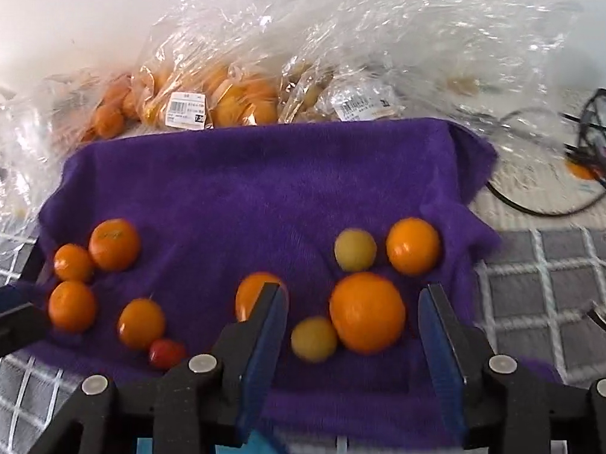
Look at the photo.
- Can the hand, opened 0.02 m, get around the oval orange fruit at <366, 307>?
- no
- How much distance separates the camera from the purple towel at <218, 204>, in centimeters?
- About 28.0 cm from the camera.
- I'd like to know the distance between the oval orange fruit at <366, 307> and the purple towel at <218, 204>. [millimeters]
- About 156 mm, straight-line.
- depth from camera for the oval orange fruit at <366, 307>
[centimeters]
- Looks like 18.5 cm.
